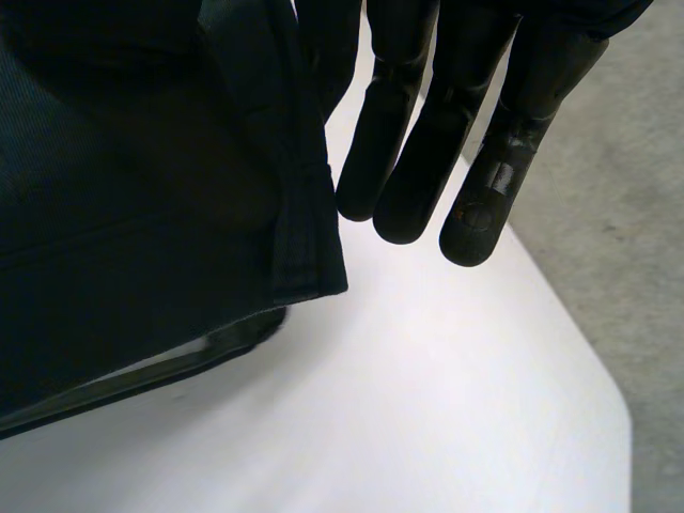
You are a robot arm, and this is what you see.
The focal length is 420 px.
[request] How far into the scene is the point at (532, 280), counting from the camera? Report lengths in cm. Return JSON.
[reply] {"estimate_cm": 58.1}
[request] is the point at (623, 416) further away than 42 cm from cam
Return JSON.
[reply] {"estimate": true}
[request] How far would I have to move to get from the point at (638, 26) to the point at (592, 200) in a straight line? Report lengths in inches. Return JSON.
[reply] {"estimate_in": 8.2}
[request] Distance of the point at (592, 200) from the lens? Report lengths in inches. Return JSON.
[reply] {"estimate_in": 22.1}
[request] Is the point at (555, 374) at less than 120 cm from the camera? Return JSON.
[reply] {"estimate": true}
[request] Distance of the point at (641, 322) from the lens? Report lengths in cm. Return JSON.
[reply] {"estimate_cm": 56.7}
